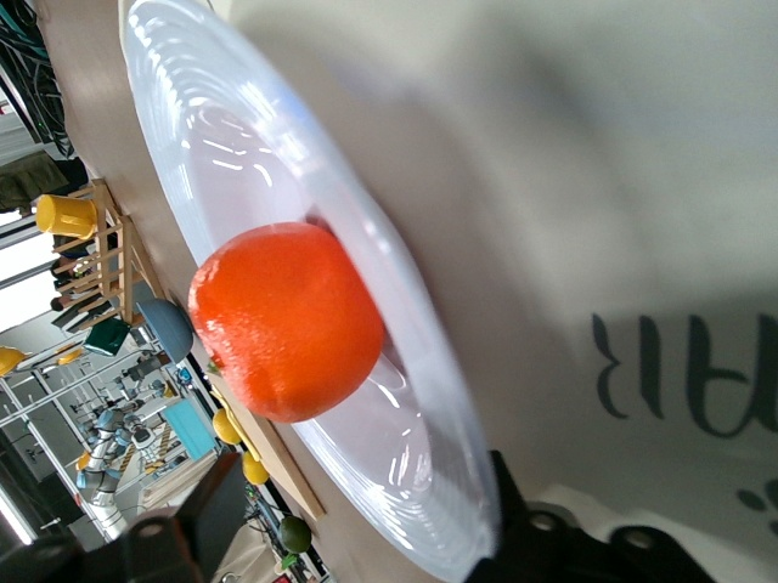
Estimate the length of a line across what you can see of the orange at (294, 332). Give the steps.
Physical span ≈ 6.5 cm
Edges: (238, 237), (336, 403)
Span in pixels = sqrt((336 - 238)^2 + (403 - 237)^2) = 193 px
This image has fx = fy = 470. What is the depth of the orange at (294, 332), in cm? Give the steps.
Distance = focal length * physical span / span in pixels = 470 * 6.5 / 193 = 15.8 cm
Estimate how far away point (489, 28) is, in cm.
9.3
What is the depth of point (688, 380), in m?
0.097
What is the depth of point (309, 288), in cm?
14.7
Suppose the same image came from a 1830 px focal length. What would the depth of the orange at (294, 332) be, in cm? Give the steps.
Distance = focal length * physical span / span in pixels = 1830 * 6.5 / 193 = 61.6 cm
